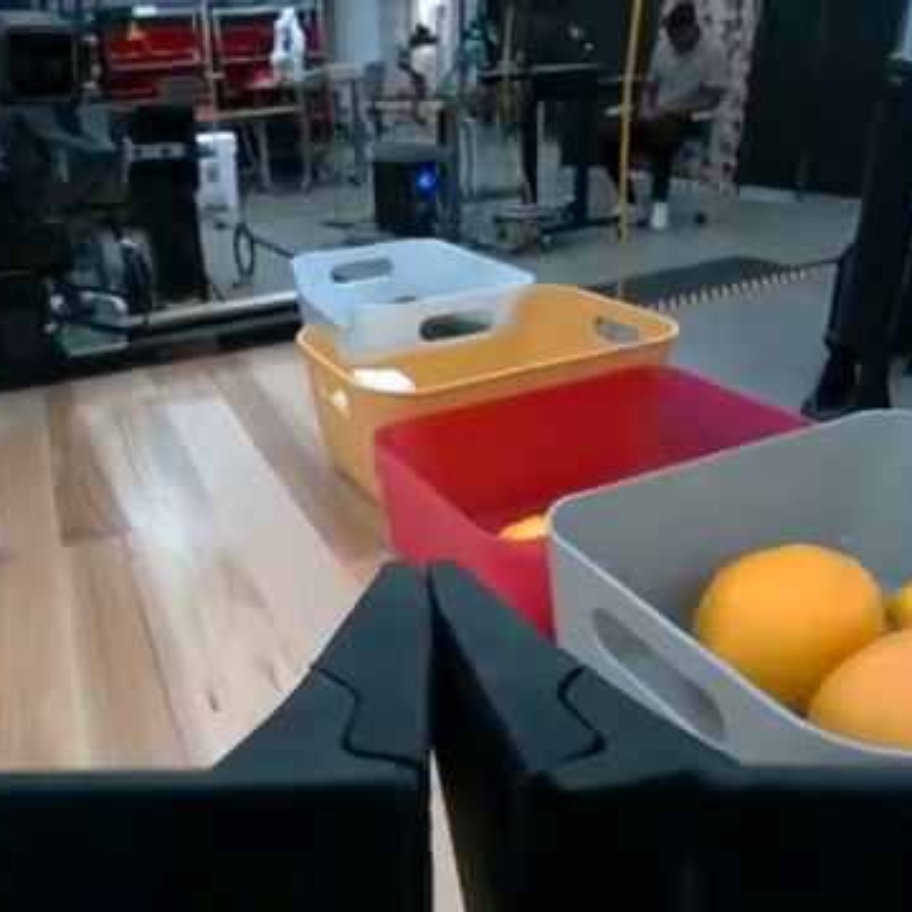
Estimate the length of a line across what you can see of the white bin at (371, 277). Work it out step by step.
Real span: about 18.2 cm
Edge pixels: (303, 311), (533, 279)
Apparent span = sqrt((533 - 303)^2 + (311 - 279)^2) = 232 px
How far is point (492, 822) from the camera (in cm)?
7.2
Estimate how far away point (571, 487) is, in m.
0.459
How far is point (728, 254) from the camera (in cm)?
452.6
